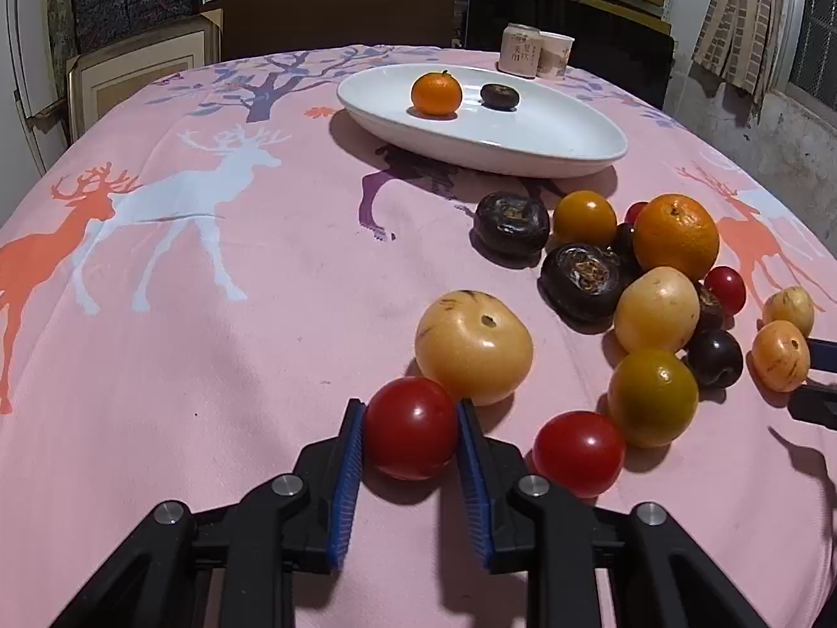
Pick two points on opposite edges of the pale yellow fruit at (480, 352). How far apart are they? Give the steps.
Actual size: about 4.0 cm
Edges: (426, 311), (521, 383)
Apparent size = sqrt((521 - 426)^2 + (383 - 311)^2) = 119 px
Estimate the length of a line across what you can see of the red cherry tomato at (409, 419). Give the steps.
Actual size: about 3.1 cm
Edges: (407, 376), (413, 481)
Apparent size = sqrt((413 - 407)^2 + (481 - 376)^2) = 105 px
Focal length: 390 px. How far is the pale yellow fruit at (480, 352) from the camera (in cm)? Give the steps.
Distance = focal length * actual size / apparent size = 390 * 4.0 / 119 = 13.1 cm
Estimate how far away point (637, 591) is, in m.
0.047
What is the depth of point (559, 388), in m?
0.146
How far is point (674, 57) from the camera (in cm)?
122.4
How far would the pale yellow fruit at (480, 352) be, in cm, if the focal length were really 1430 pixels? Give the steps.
Distance = focal length * actual size / apparent size = 1430 * 4.0 / 119 = 48.1 cm
